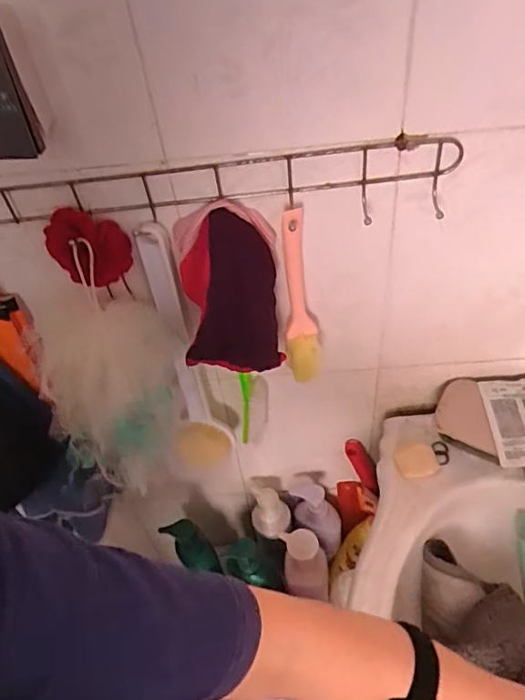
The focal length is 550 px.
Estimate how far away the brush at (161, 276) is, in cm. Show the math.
Edge pixels: (134, 229), (212, 468)
Real size across the line of sight ≈ 26.9 cm
Apparent size = √((212 − 134)² + (468 − 229)²) = 251 px
Depth = focal length × real size ÷ apparent size = 550 × 26.9 ÷ 251 = 58.9 cm
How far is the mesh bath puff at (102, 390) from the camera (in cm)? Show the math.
Edge pixels: (118, 299), (118, 485)
Real size across the line of sight ≈ 18.9 cm
Apparent size = 485 − 299 = 186 px
Depth = focal length × real size ÷ apparent size = 550 × 18.9 ÷ 186 = 55.9 cm
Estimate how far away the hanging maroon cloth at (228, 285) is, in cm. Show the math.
Edge pixels: (224, 199), (236, 372)
Real size across the line of sight ≈ 15.8 cm
Apparent size = √((236 − 224)² + (372 − 199)²) = 173 px
Depth = focal length × real size ÷ apparent size = 550 × 15.8 ÷ 173 = 50.2 cm
